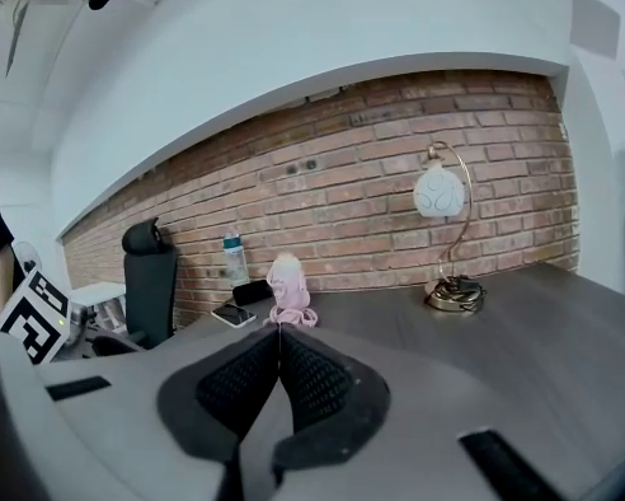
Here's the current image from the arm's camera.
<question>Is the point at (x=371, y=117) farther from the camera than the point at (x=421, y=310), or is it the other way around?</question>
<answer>The point at (x=371, y=117).</answer>
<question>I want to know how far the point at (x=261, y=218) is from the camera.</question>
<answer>67.8 centimeters.</answer>
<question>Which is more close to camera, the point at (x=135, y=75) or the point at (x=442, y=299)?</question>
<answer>The point at (x=442, y=299).</answer>
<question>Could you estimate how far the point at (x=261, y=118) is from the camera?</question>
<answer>59.5 centimeters.</answer>
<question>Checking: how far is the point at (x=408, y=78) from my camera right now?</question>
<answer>46.1 centimeters.</answer>
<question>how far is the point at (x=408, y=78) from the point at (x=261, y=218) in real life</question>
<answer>71.5 centimeters.</answer>
